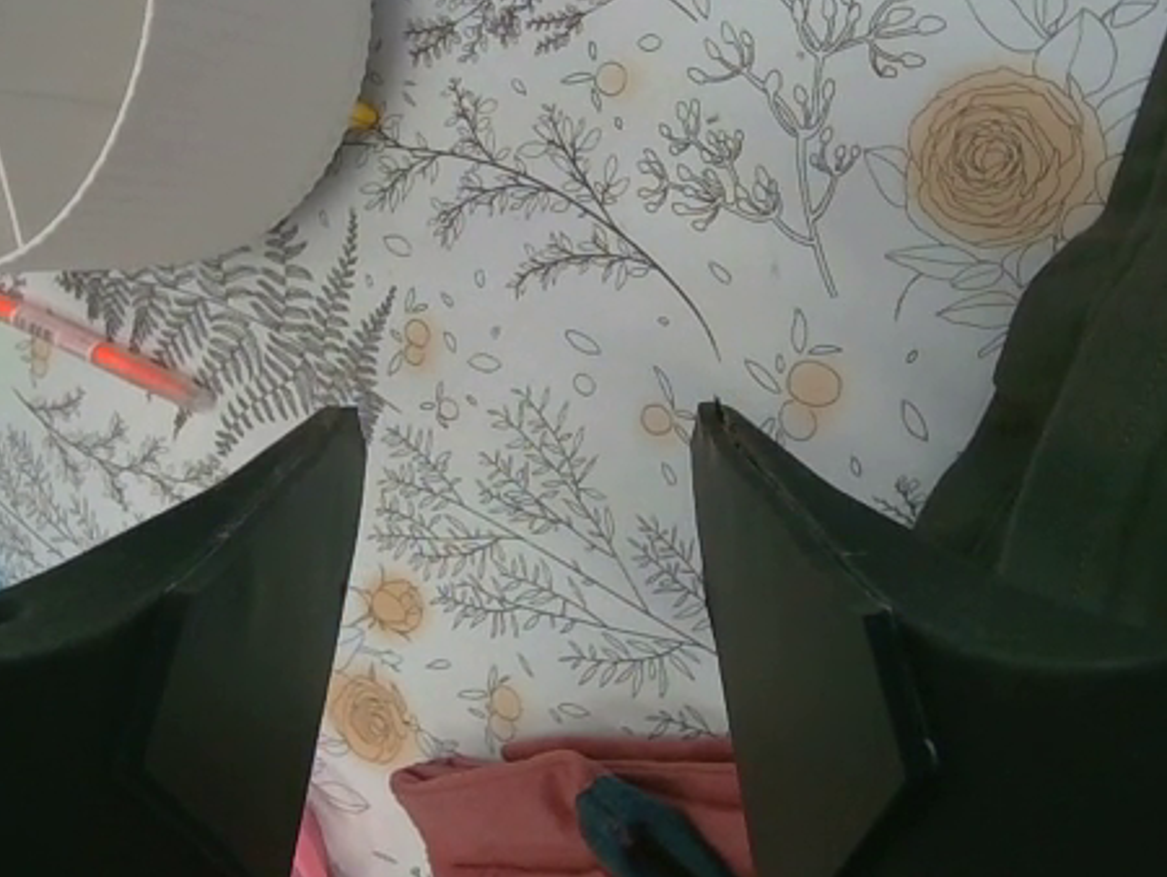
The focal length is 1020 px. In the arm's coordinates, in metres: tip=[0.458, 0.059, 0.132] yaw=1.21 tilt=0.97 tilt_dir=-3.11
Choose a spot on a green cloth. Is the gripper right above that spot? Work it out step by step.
Green cloth: pixel (1160, 473)
Where the gripper would land: (760, 371)
Gap right in the image ≈ 0.084 m
Gap up in the image ≈ -0.012 m
Image right, in the arm's axes = (cos(yaw), sin(yaw)) = (cos(1.21), sin(1.21)) = (0.353, 0.936)
Image up, in the arm's axes = (-sin(yaw), cos(yaw)) = (-0.936, 0.353)
Move = gap right × image right + gap up × image up = 0.084 × (0.353, 0.936) + (-0.012) × (-0.936, 0.353) = (0.041, 0.074) m
New position = tip + move = (0.458, 0.059) + (0.041, 0.074) = (0.499, 0.133) m
Distance to move = √(0.041² + 0.074²) = 0.085 m
Lined up (within 0.02 m)? 0.085 ≥ 0.02, so no
